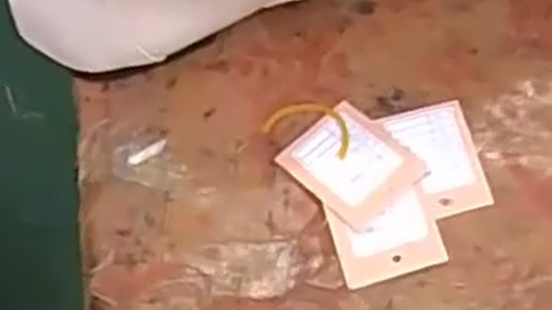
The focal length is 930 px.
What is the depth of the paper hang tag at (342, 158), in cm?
37.2
